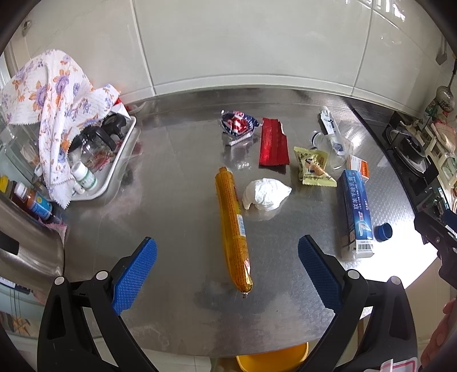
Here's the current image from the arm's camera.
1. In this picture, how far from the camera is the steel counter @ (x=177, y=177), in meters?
Looks like 0.304 m.
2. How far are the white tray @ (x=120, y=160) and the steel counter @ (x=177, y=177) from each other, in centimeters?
I get 16.4 cm.
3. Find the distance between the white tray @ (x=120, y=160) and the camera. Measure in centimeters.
Around 34.0 cm.
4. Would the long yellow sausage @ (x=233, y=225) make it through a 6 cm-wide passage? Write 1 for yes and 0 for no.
1
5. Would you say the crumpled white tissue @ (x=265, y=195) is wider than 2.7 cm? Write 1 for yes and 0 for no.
1
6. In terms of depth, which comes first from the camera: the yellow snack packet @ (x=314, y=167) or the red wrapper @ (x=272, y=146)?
The yellow snack packet.
